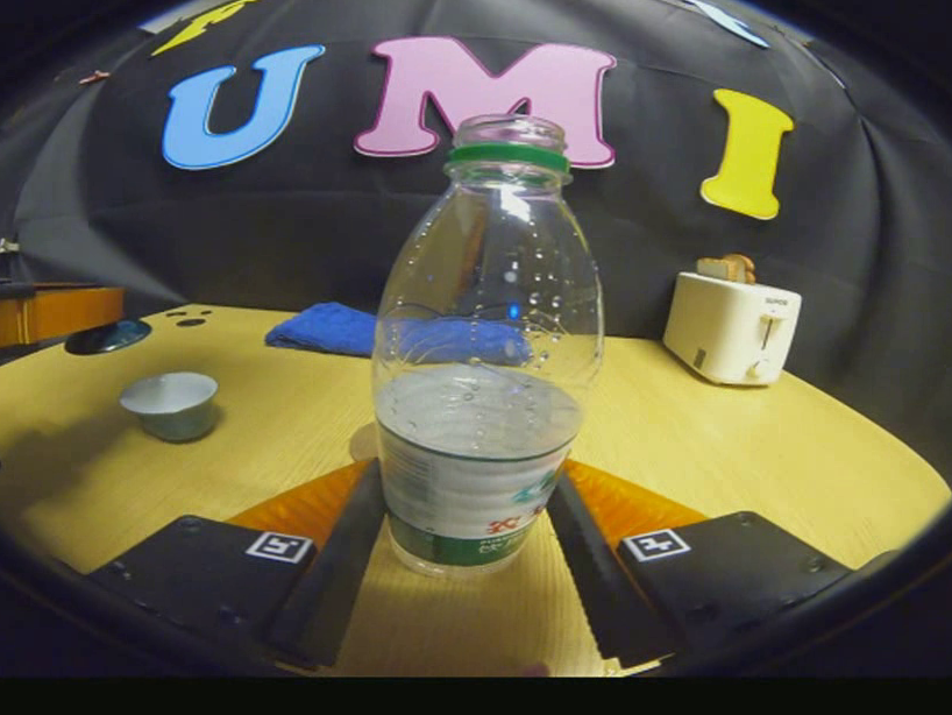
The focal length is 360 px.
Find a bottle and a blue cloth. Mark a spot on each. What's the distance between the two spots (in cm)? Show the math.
Bottle: at (485, 366), depth ≈ 8.8 cm
Blue cloth: at (448, 340), depth ≈ 8.8 cm
Gap across the image ≈ 1.2 cm
Depth gap = 8.8 − 8.8 = 0.0 cm
Distance = √(gap across the image² + depth gap²) = √(1.2² + 0.0²) = 1.2 cm
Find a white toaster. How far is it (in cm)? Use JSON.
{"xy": [733, 319], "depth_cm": 38.8}
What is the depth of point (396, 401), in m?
0.096
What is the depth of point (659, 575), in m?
0.052
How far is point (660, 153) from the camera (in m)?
0.391
